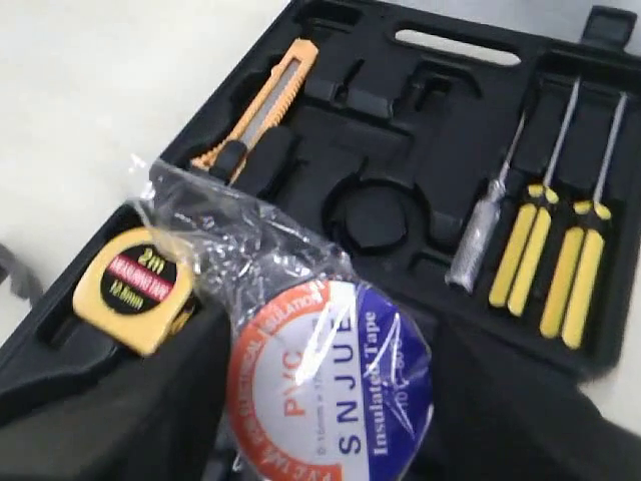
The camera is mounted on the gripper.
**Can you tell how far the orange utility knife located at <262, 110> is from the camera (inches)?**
12.9 in.

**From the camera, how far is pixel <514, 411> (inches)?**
3.2 in.

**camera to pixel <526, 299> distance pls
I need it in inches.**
9.7 in.

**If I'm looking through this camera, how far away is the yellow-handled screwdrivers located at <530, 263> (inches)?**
10.2 in.

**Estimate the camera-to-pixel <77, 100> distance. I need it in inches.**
14.9 in.

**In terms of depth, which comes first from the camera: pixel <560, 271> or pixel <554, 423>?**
Pixel <554, 423>.

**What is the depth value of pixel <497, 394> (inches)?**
3.4 in.

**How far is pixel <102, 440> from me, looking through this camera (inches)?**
2.7 in.

